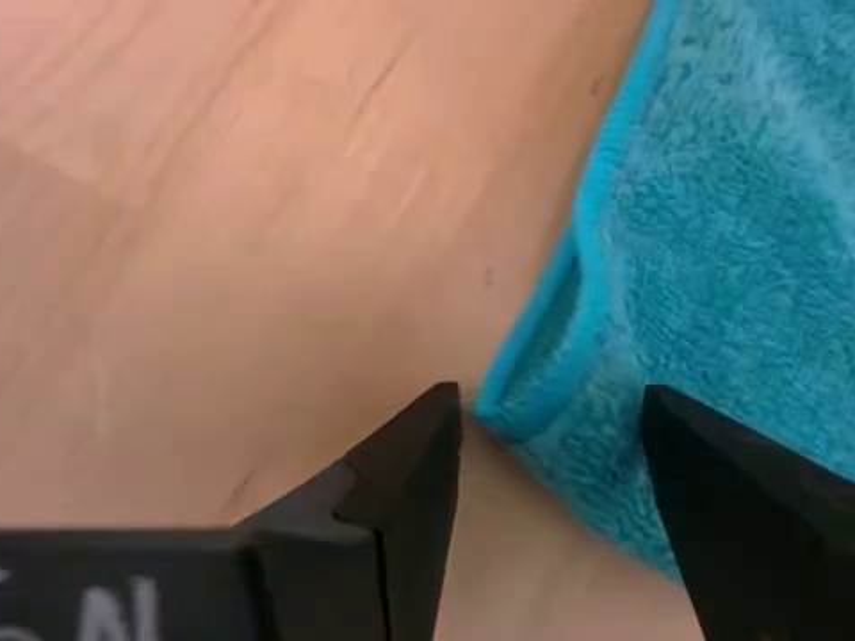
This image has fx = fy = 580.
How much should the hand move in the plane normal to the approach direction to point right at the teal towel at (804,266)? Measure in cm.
You'd move 5.8 centimeters right and 2.3 centimeters up.

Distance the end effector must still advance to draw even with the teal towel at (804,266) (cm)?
Still 2.5 centimeters.

